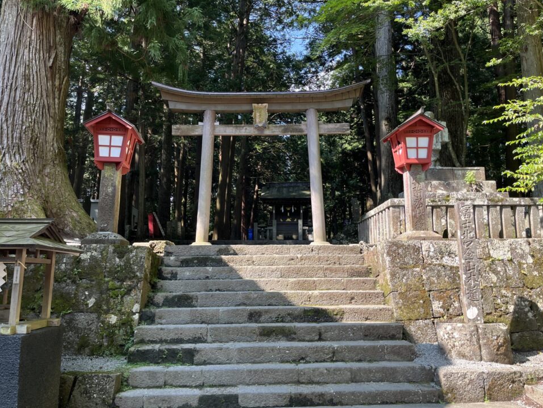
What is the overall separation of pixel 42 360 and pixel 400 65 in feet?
54.2

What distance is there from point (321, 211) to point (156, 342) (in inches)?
151

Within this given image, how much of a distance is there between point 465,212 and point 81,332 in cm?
471

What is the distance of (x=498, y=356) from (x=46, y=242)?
4.68m

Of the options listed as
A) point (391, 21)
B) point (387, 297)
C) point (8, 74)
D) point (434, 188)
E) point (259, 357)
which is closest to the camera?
point (259, 357)

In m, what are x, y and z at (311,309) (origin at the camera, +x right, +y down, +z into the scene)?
(0.49, 1.31, 5.05)

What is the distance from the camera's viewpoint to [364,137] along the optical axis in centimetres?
1877

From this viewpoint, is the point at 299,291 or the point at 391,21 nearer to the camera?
the point at 299,291

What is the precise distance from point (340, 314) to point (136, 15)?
20.6 feet

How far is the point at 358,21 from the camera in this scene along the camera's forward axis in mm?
10145

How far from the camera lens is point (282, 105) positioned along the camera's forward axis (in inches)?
311

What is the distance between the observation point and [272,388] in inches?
158

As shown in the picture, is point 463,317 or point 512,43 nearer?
point 463,317

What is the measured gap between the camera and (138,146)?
53.1 ft

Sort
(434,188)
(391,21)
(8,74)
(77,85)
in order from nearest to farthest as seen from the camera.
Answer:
1. (8,74)
2. (434,188)
3. (391,21)
4. (77,85)

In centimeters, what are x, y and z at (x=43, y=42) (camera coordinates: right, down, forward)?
(-372, -264, 659)

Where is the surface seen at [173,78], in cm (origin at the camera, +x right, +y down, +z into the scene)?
(-219, -279, 902)

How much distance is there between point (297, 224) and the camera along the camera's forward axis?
62.2 ft

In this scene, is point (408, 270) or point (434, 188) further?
point (434, 188)

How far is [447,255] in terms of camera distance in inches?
207

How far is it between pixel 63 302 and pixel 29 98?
3523 millimetres

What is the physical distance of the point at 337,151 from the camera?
1996 centimetres

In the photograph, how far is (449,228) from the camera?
5848 mm
